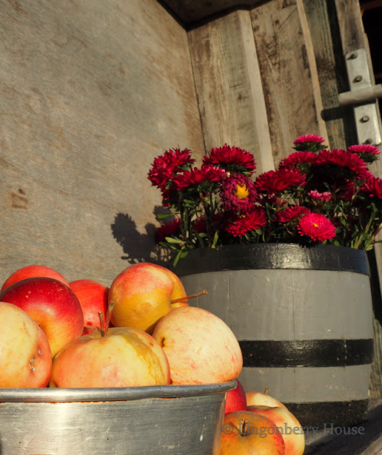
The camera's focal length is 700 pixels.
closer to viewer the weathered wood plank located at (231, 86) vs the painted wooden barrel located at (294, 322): painted wooden barrel
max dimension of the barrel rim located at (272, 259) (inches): 9.2
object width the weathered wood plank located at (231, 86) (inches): 4.3
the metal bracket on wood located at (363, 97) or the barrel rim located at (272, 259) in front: barrel rim
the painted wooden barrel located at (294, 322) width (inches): 9.9
